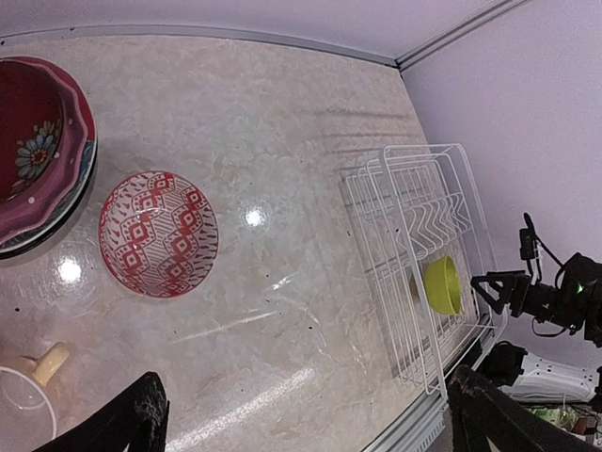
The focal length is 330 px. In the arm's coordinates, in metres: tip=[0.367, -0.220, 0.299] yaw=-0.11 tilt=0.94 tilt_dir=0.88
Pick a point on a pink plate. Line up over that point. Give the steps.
Pink plate: at (157, 218)
Going straight down, the gripper lands at: (144, 338)
Gap right in the picture ~ 0.000 m
Gap up in the picture ~ 0.125 m
Picture right, in the arm's axes = (cos(yaw), sin(yaw)) = (cos(-0.11), sin(-0.11)) = (0.994, -0.110)
Picture up, in the arm's axes = (-sin(yaw), cos(yaw)) = (0.110, 0.994)
Move = gap right * picture right + gap up * picture up = 0.000 * (0.994, -0.110) + 0.125 * (0.110, 0.994) = (0.014, 0.124) m
New position = tip + move = (0.367, -0.220) + (0.014, 0.124) = (0.381, -0.096) m
Length of the move = sqrt(0.014**2 + 0.124**2) = 0.125 m
Lined up before moving (within 0.02 m)? 0.125 >= 0.02, so no
